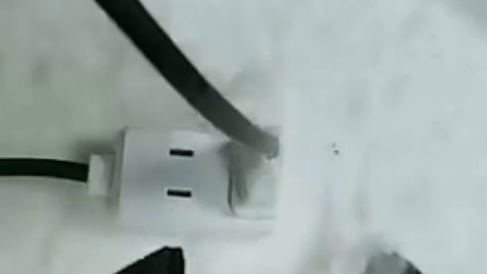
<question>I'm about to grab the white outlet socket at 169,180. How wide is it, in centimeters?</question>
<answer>Around 3.2 cm</answer>
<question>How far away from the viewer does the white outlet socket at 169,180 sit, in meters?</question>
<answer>Around 0.228 m</answer>
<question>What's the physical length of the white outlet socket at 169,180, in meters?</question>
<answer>Around 0.055 m</answer>
